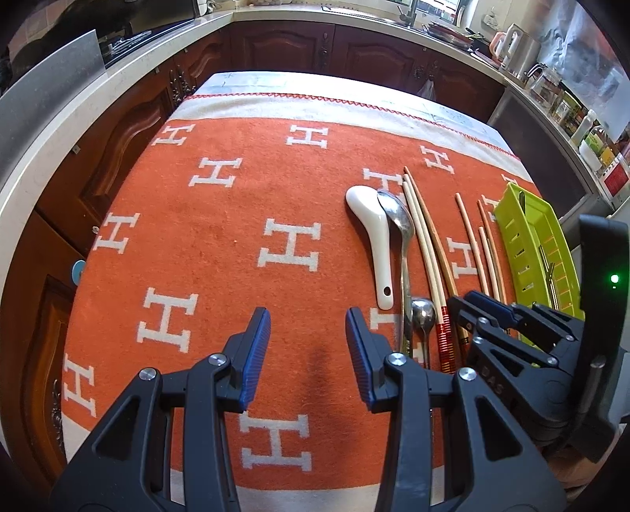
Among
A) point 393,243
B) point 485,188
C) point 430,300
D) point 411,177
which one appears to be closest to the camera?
point 430,300

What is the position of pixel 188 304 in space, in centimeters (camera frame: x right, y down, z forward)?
(-8.9, 4.2, 16.1)

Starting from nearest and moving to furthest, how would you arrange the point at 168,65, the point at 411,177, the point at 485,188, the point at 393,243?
1. the point at 393,243
2. the point at 411,177
3. the point at 485,188
4. the point at 168,65

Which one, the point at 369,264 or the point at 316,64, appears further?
the point at 316,64

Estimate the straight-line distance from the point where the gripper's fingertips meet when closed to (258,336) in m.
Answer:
0.04

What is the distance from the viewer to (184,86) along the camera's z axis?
1.363 feet

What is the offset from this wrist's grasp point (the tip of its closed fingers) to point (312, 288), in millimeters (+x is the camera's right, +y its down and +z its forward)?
(3, -4, 48)

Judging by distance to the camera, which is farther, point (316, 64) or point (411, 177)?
point (316, 64)

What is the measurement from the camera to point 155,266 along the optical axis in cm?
17.1

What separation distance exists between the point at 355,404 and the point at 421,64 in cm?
101.1

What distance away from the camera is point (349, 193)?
0.22m

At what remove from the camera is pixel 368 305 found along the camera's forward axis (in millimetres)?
176

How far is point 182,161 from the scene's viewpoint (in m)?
0.23

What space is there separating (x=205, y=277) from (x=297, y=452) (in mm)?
145

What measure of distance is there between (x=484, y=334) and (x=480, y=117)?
1.13 m

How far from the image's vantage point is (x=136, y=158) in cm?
32.7

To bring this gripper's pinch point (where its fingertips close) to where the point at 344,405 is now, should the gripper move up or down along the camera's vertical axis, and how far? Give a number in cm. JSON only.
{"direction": "down", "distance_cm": 7.2}

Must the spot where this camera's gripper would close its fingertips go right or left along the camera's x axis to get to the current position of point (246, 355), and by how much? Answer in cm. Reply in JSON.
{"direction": "left", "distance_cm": 2.3}

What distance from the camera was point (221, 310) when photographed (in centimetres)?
16.2

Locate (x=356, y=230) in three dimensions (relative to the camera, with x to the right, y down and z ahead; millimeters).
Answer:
(42, -14, 208)

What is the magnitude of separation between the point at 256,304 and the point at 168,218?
4.54 inches

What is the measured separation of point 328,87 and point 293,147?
7.95 inches

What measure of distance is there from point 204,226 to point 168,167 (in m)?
0.10

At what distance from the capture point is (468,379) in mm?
60

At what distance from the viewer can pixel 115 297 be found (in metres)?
0.15

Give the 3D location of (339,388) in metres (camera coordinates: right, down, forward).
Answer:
(0.021, 0.096, 0.144)

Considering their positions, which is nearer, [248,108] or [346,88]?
[248,108]
